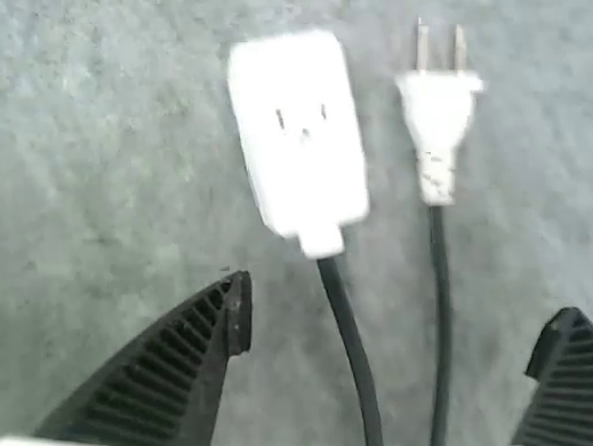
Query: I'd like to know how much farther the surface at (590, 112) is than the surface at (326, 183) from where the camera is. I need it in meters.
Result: about 0.042 metres
